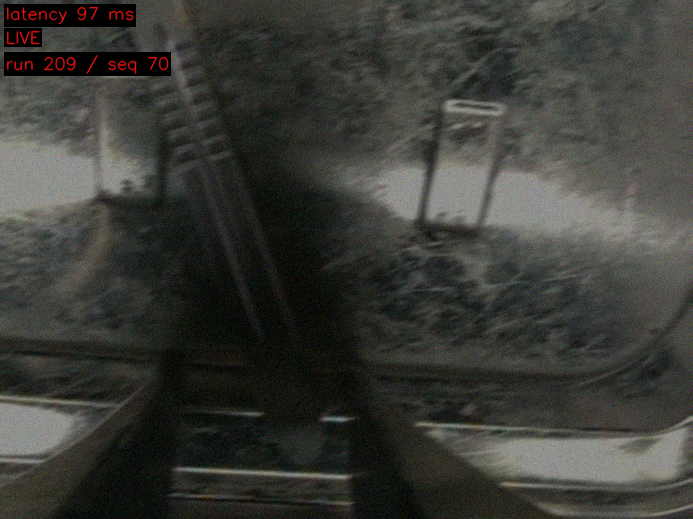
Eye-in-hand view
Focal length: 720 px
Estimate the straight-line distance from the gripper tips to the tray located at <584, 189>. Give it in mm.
74 mm
